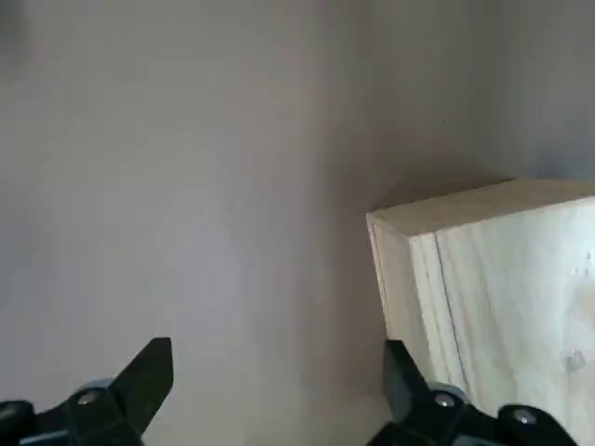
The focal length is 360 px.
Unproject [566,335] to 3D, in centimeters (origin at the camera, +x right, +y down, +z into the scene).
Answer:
(30.2, 12.2, 40.4)

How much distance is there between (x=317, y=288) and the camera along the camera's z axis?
593 mm

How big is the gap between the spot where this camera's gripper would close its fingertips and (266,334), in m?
0.466

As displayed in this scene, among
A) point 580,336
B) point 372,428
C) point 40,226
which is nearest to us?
point 580,336

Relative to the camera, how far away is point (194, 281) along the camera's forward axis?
1.919 ft

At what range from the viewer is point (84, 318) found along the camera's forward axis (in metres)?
0.587

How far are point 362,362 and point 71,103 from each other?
0.620m

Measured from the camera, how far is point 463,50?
0.543 metres

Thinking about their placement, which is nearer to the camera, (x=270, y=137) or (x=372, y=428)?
(x=270, y=137)

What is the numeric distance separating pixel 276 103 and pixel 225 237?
222 millimetres

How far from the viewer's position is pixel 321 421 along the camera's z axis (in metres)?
0.629

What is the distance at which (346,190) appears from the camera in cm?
57.1

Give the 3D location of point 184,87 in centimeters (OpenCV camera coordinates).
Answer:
(-17.2, -21.1, 53.9)

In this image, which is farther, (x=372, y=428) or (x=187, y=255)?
(x=372, y=428)

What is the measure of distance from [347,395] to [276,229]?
0.317 metres

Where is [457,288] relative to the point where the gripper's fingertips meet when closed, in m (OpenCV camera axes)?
(0.178, 0.014, 0.228)

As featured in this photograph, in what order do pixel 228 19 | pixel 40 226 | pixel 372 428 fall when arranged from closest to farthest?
pixel 228 19, pixel 40 226, pixel 372 428

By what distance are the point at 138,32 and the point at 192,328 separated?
463 millimetres

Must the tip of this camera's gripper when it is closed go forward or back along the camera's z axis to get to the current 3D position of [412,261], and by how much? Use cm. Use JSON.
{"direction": "forward", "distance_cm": 22.2}

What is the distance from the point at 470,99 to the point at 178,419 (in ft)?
2.345

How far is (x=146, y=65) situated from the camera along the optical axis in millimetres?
532

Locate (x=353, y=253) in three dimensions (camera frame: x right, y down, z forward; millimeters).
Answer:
(89, 41, 587)

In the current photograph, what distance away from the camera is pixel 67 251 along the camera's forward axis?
57.0cm

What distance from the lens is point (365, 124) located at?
0.556 metres

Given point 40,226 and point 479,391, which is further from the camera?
point 40,226

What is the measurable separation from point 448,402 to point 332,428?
61.9cm

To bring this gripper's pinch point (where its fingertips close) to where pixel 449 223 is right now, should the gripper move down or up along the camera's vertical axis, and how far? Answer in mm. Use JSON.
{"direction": "up", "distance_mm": 56}
